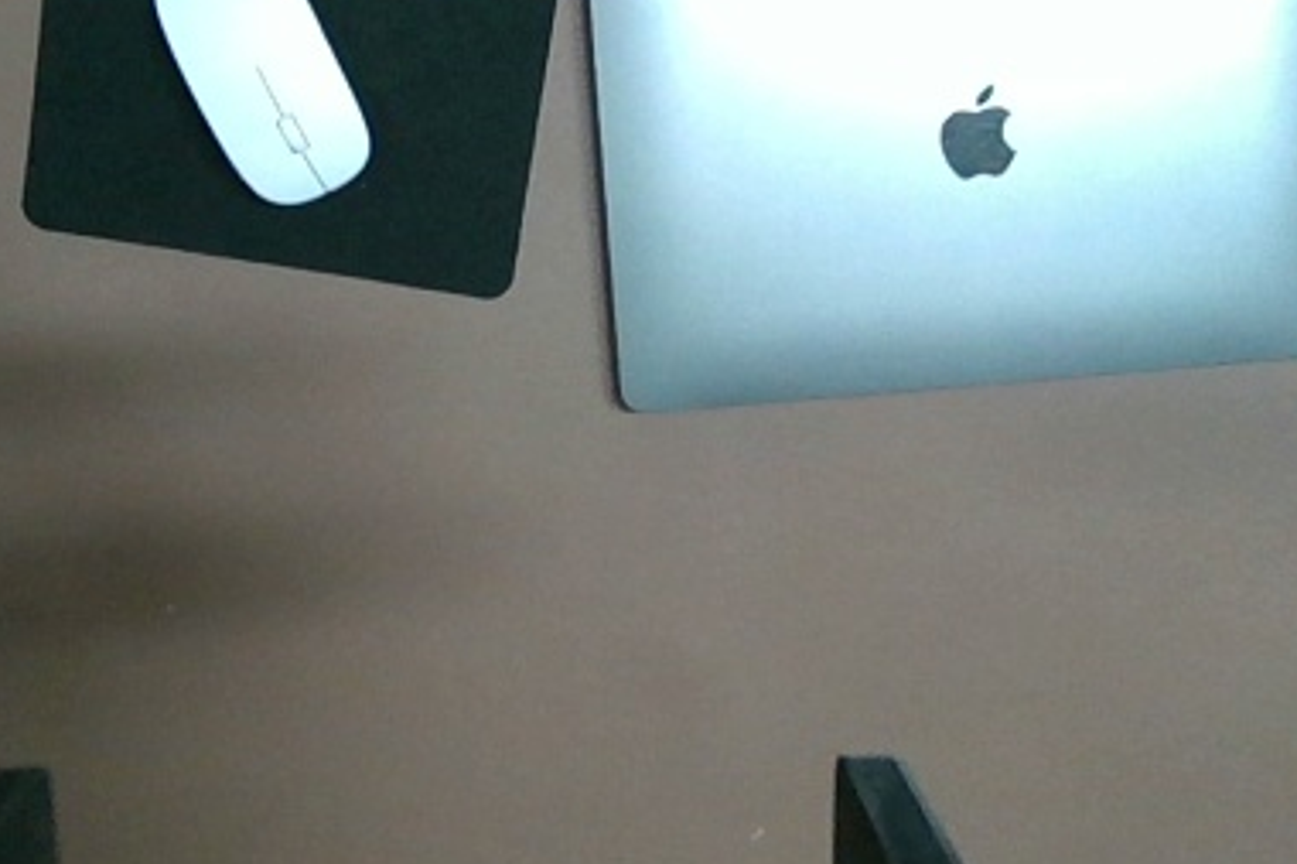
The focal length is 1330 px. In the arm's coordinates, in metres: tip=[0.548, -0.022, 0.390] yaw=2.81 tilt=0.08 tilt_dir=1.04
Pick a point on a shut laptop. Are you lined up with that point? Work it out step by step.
Shut laptop: pixel (971, 124)
Where the gripper would land: (526, 287)
Gap right in the image ≈ 0.183 m
Gap up in the image ≈ 0.065 m
Image right, in the arm's axes = (cos(yaw), sin(yaw)) = (cos(2.81), sin(2.81)) = (-0.946, 0.326)
Image up, in the arm's axes = (-sin(yaw), cos(yaw)) = (-0.326, -0.946)
Move = gap right * image right + gap up * image up = 0.183 * (-0.946, 0.326) + 0.065 * (-0.326, -0.946) = (-0.194, -0.002) m
Goal = tip + move = (0.548, -0.022) + (-0.194, -0.002) = (0.354, -0.024) m
Length of the move = sqrt((-0.194)^2 + (-0.002)^2) = 0.194 m
Lined up (within 0.02 m)? 0.194 >= 0.02, so no
